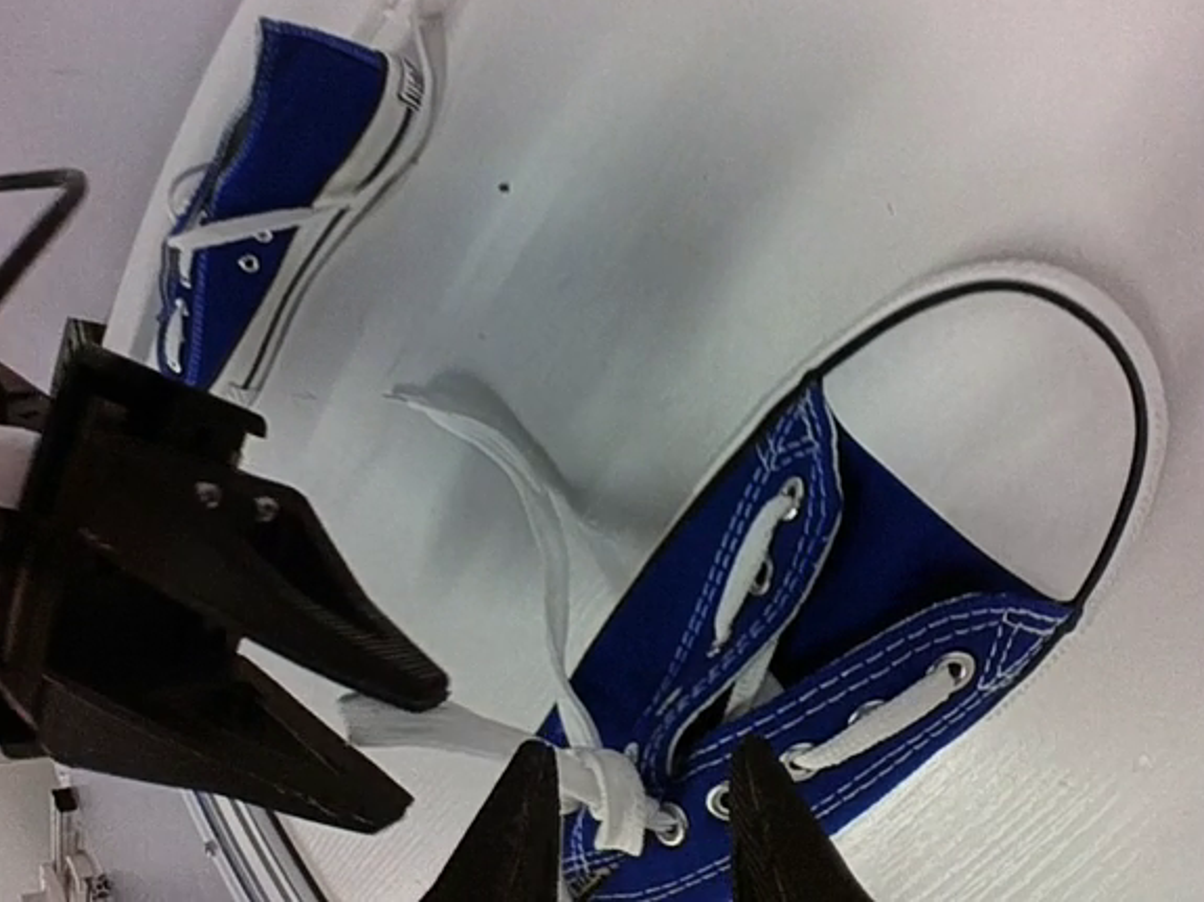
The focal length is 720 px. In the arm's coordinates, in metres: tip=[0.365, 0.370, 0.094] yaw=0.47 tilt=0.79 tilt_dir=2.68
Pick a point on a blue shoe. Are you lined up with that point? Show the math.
Blue shoe: pixel (329, 132)
Where the gripper would land, going straight down: (767, 697)
Error right in the picture ≈ -0.184 m
Error up in the picture ≈ 0.182 m
Picture right, in the arm's axes = (cos(yaw), sin(yaw)) = (cos(0.47), sin(0.47)) = (0.892, 0.453)
Picture up, in the arm's axes = (-sin(yaw), cos(yaw)) = (-0.453, 0.892)
Move = error right · picture right + error up · picture up = -0.184 · (0.892, 0.453) + 0.182 · (-0.453, 0.892) = (-0.247, 0.079) m
New position = tip + move = (0.365, 0.370) + (-0.247, 0.079) = (0.118, 0.449) m
Length of the move = √((-0.247)² + 0.079²) = 0.259 m
Lined up (within 0.02 m)? 0.259 ≥ 0.02, so no
